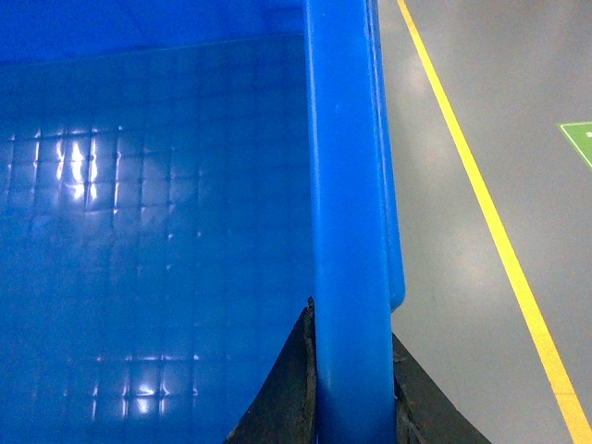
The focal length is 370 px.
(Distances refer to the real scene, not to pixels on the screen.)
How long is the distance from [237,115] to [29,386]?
231mm

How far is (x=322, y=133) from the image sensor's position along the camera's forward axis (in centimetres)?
8.6

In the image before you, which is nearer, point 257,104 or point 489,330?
point 257,104

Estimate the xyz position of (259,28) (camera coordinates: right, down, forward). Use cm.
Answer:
(-3.2, -14.5, 26.6)

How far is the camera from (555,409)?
3.491 feet

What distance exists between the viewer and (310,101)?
8.9 cm

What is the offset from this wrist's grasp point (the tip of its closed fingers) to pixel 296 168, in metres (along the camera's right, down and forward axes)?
(-0.014, -0.065, 0.154)

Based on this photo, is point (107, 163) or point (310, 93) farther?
point (107, 163)

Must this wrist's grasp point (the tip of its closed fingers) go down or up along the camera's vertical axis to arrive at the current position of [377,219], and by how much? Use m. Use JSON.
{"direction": "up", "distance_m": 0.025}

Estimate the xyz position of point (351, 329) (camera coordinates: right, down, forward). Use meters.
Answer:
(0.010, 0.020, 0.074)

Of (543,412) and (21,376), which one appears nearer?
(21,376)

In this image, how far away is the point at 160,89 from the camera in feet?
0.918

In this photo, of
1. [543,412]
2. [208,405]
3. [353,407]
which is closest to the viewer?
[353,407]

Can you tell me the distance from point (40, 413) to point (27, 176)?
170mm

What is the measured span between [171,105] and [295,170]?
10.9 cm

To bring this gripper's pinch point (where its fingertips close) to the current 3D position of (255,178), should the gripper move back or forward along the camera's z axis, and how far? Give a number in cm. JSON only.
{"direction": "forward", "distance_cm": 15.7}

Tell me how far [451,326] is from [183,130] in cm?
110.5

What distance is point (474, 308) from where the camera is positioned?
1196 mm

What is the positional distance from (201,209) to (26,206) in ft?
0.449

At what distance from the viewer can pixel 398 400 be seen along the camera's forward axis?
2.94 inches

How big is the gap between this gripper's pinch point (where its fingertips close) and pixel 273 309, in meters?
0.142

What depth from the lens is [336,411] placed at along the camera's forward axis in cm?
7.0

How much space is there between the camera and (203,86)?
0.275m

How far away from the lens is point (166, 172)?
0.876 ft

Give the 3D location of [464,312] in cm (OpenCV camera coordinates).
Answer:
(51.8, 26.6, 118.7)

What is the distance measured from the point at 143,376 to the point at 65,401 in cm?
5.6

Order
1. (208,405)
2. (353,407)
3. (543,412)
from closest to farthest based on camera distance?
(353,407), (208,405), (543,412)
